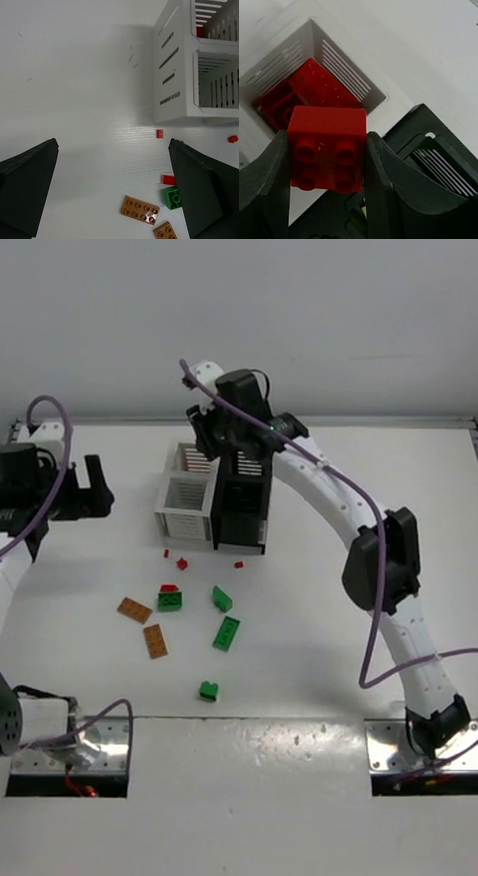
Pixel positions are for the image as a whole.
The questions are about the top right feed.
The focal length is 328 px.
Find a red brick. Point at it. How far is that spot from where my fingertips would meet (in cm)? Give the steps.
Where the fingertips would meet: at (328, 137), depth ≈ 14.9 cm
Red brick: at (326, 159), depth ≈ 13.3 cm
Forward = object depth − fingertip depth = 13.3 − 14.9 = -1.6 cm
Right of the fingertips ≈ -0.1 cm
Down from the fingertips ≈ 0.7 cm
Straight-line distance = √(forward² + right² + down²) = √((-1.6)² + (-0.1)² + 0.7²) = 1.7 cm
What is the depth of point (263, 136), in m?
0.205
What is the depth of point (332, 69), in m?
0.281
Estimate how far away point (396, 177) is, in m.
0.092
